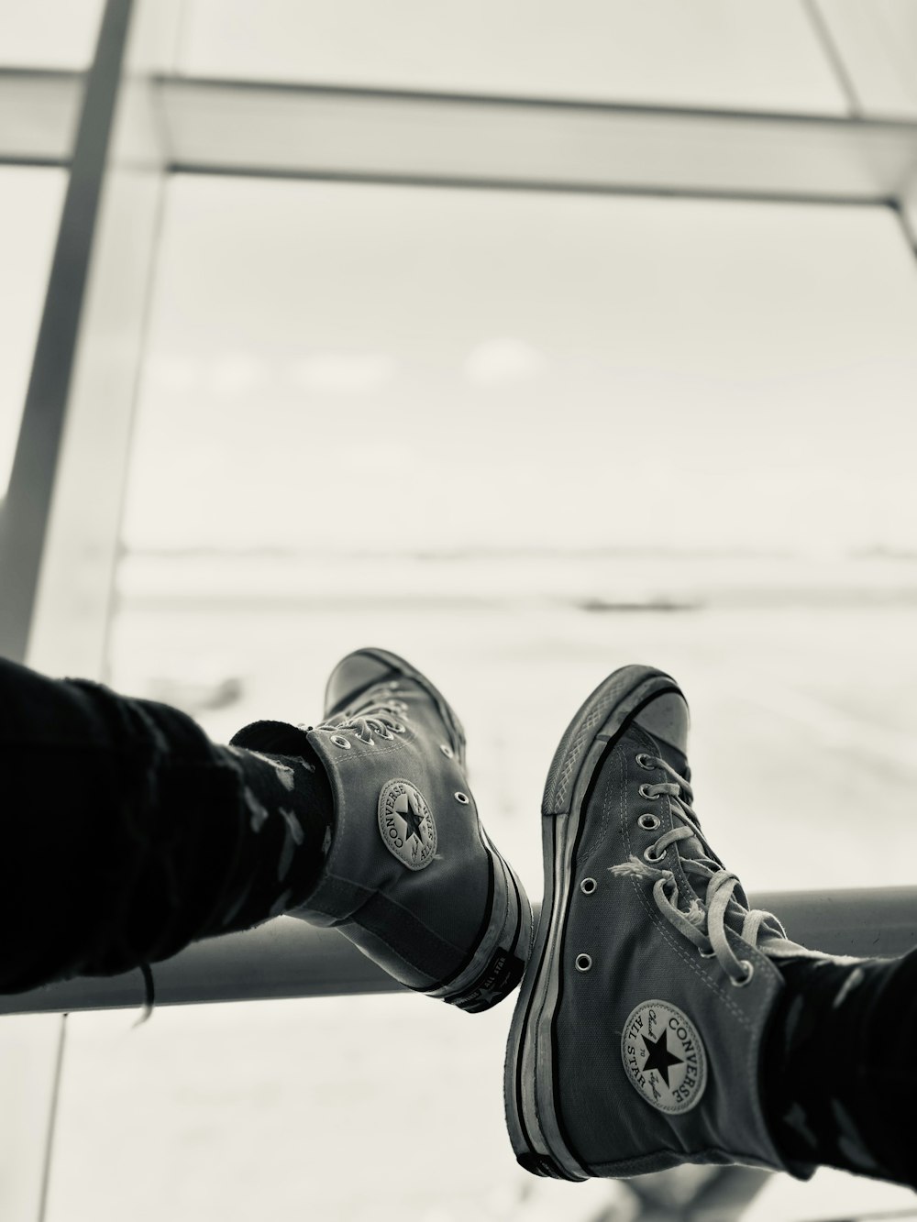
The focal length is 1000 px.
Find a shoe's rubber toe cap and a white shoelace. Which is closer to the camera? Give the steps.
Shoe's rubber toe cap: at (356, 677), depth ≈ 70.8 cm
White shoelace: at (711, 885), depth ≈ 51.2 cm
Depths: 51.2 < 70.8
Closer to the camera: white shoelace
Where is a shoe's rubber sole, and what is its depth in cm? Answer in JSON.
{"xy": [556, 905], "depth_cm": 52.3}
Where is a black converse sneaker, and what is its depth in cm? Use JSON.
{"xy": [641, 963], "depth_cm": 49.1}
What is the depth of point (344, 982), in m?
0.496
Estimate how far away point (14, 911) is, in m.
0.362
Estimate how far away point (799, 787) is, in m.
0.861
